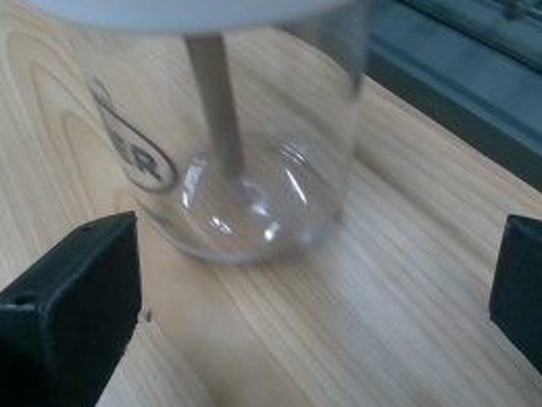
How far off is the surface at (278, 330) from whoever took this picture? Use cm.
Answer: roughly 13.1 cm
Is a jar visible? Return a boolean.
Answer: true
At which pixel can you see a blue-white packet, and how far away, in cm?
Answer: no blue-white packet visible
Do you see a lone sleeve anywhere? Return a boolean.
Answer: false
